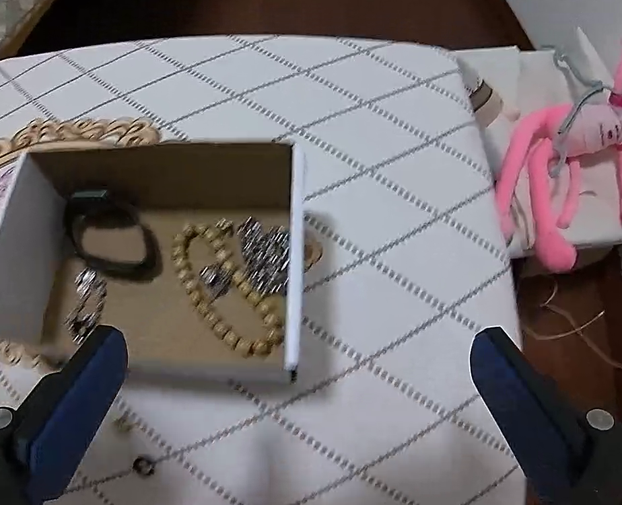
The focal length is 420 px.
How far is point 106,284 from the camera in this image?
0.252 m

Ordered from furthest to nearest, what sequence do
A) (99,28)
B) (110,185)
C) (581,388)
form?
(99,28) → (581,388) → (110,185)

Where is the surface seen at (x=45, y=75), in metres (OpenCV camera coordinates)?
(-0.272, -0.175, 0.332)

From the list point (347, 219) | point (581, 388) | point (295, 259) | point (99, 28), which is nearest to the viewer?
point (295, 259)

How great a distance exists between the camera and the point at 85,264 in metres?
0.255

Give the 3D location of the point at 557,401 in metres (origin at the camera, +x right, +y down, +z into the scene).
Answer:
(0.051, 0.033, 0.072)

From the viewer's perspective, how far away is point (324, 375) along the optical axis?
0.238 meters

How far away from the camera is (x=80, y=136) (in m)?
0.301

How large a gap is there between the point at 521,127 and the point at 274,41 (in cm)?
46.5

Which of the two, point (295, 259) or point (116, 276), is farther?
point (116, 276)

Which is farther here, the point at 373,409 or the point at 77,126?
the point at 77,126

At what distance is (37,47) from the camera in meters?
0.969

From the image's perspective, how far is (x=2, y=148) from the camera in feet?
0.970

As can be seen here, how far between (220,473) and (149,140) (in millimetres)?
245

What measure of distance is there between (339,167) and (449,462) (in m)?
0.213

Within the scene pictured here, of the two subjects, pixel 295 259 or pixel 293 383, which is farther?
pixel 293 383

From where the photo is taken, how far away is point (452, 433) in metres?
0.224

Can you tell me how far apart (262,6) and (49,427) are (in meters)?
1.231

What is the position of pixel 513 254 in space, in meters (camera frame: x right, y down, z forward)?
(0.298, 0.008, 0.561)

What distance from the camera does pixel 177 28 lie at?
99.6 centimetres

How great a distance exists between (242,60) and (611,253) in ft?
2.540

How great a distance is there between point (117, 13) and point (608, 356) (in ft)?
5.173

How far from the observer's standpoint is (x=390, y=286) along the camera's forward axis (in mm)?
261
